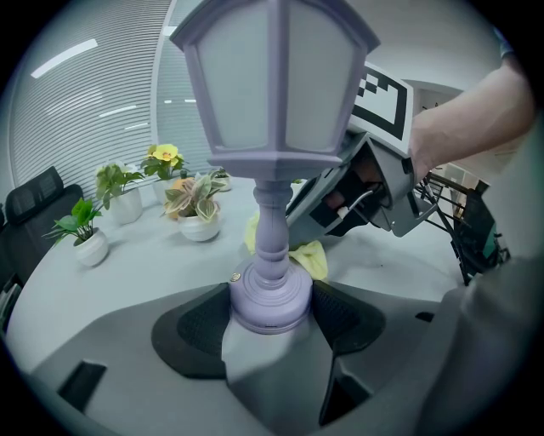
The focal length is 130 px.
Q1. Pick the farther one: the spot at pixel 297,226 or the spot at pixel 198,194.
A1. The spot at pixel 198,194

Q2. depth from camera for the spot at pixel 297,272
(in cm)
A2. 9.4 cm

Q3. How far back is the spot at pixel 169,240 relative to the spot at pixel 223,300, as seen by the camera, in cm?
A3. 9.1 cm

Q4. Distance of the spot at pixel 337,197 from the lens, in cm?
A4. 9.4 cm

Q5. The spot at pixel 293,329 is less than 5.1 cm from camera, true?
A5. No

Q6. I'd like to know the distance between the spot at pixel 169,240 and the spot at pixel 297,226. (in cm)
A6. 19.1 cm

